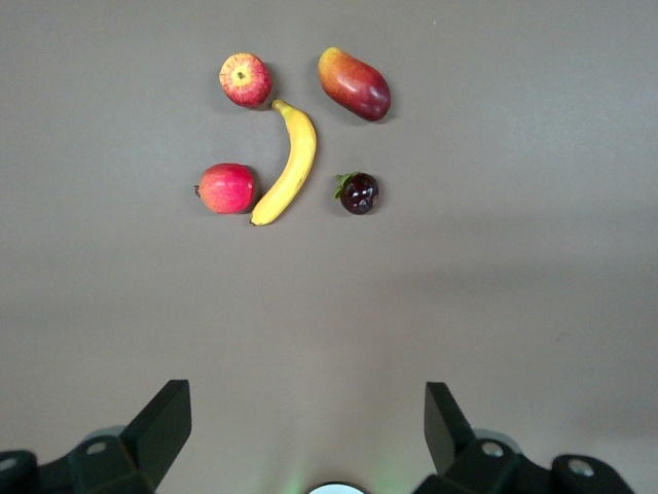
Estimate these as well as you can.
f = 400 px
The scene depth at the spot at pixel <512, 290> is 64.1 cm.
The distance between the camera and the spot at pixel <8, 369> comes out to 71.3 cm.
The estimated depth of the spot at pixel <498, 241> from the camera is 62.7 cm.
The 3D distance between the spot at pixel <8, 369> and the spot at pixel <291, 380> comes to 51.3 cm.
The spot at pixel <291, 380> is at a depth of 69.0 cm.
